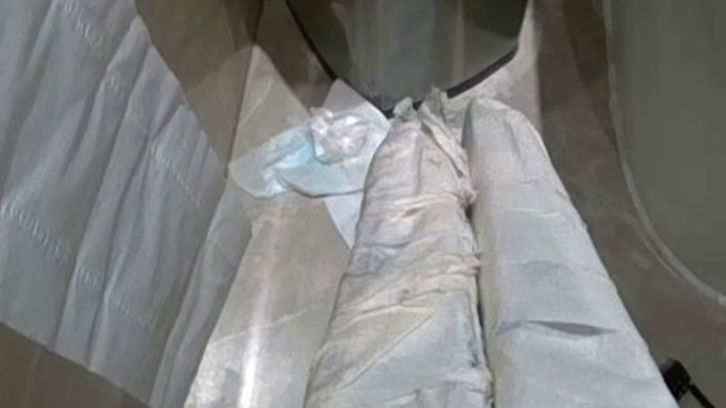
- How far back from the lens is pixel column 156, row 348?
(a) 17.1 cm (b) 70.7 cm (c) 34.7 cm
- c
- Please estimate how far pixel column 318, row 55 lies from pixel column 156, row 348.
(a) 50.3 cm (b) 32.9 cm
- a
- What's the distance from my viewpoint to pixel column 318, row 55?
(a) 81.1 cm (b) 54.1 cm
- a
